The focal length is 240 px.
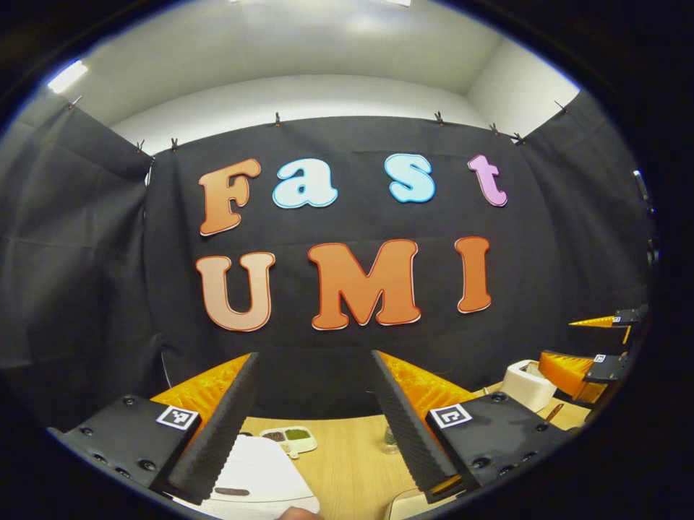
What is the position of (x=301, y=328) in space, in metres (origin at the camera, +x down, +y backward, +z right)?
(0.251, -0.704, -0.143)

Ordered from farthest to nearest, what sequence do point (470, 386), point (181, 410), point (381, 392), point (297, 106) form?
point (297, 106)
point (470, 386)
point (381, 392)
point (181, 410)

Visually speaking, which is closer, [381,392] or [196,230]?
[381,392]

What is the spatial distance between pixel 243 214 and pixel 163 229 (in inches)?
16.70

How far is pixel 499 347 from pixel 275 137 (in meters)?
1.277

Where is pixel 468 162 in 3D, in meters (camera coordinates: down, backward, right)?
(-0.437, -0.764, 0.506)

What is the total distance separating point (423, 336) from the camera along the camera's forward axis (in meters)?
0.686

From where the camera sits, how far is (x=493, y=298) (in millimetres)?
679

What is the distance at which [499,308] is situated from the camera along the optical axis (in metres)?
0.669

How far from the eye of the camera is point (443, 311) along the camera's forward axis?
0.691 meters

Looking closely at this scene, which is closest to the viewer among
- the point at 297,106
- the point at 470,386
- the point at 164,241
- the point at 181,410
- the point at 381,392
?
the point at 181,410

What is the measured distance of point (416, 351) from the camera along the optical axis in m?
0.681

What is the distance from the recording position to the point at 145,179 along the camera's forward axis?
769 mm

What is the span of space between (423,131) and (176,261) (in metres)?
1.220

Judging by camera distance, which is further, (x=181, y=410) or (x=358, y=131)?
(x=358, y=131)

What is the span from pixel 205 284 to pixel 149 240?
39.4cm

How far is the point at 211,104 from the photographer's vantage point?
0.884 meters

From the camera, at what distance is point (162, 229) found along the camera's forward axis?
769 millimetres

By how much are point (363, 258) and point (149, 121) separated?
1.666 metres

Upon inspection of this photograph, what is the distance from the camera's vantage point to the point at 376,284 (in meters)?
0.700

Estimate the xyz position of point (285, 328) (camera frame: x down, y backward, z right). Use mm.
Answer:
(259, -707, -198)

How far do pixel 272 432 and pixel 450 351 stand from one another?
655 mm

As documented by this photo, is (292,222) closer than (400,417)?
No
